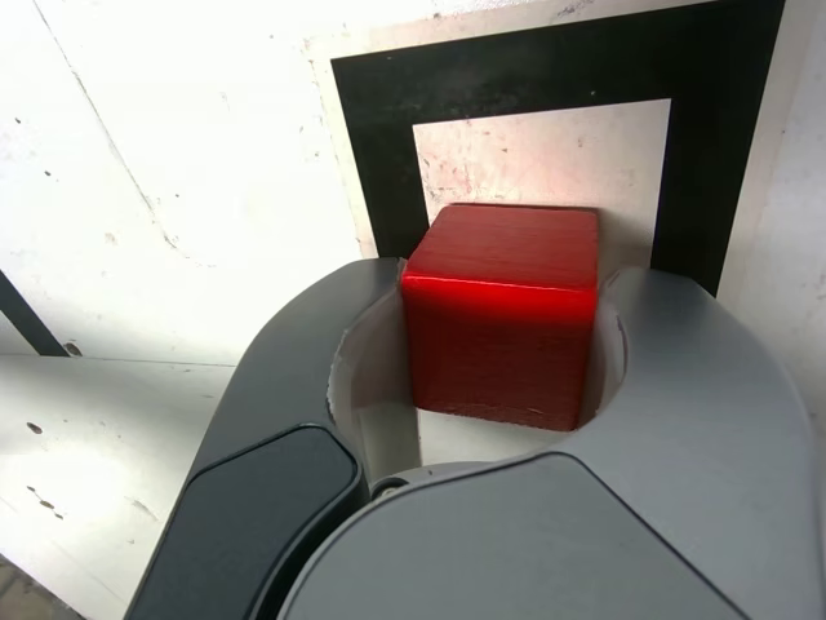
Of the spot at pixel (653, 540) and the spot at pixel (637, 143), the spot at pixel (637, 143) is lower.
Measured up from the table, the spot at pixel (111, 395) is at 0.0 inches.
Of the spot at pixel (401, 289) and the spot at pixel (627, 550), the spot at pixel (627, 550) is higher.
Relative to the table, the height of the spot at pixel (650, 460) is 3.4 inches.
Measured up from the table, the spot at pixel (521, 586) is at 4.1 inches.
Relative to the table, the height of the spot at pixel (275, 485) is 3.8 inches.
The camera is 5.1 inches above the table.
